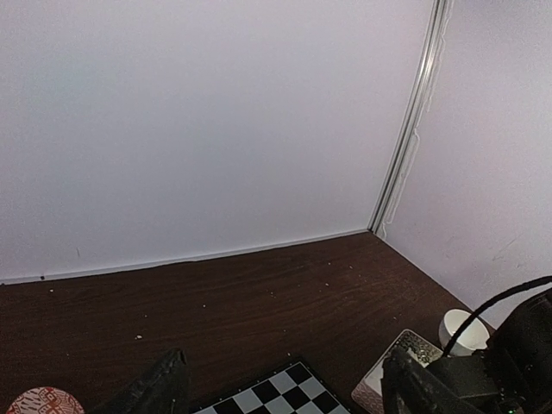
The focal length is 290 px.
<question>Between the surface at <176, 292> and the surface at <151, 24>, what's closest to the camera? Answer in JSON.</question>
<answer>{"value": "surface at <151, 24>"}</answer>
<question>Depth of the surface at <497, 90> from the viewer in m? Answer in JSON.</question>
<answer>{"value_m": 0.582}</answer>
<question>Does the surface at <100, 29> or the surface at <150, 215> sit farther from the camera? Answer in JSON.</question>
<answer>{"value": "surface at <150, 215>"}</answer>
